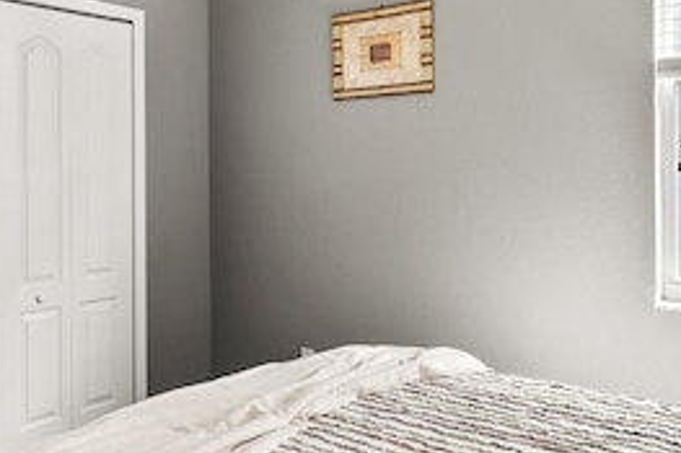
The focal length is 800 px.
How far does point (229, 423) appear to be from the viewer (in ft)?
6.75

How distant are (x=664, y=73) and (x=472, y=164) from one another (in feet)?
2.51

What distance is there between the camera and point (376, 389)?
98.2 inches

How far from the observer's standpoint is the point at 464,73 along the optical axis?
3294 millimetres

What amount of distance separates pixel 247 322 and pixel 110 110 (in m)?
1.28

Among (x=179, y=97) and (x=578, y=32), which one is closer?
(x=578, y=32)

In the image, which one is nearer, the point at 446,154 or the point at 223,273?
the point at 446,154

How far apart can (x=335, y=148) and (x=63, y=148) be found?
1.23 metres

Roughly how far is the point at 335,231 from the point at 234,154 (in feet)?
2.40

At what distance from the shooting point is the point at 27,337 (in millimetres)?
3312

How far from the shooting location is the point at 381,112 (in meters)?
3.56

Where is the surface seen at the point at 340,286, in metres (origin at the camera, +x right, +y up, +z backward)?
(-0.02, -0.26, -3.74)

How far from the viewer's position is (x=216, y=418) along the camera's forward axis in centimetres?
208

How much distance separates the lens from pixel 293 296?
154 inches

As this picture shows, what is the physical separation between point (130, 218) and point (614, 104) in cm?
215

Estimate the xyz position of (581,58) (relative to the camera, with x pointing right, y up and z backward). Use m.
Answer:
(0.85, 0.62, -3.01)

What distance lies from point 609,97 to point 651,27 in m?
0.27

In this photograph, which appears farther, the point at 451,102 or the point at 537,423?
the point at 451,102

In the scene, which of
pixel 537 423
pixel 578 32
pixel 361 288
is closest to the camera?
pixel 537 423

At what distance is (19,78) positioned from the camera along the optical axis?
3169 millimetres

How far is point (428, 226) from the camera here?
136 inches

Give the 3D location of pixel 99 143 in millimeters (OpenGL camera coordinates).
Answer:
(-1112, 382, -3562)

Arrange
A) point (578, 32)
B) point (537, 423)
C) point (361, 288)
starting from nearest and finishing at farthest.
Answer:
1. point (537, 423)
2. point (578, 32)
3. point (361, 288)
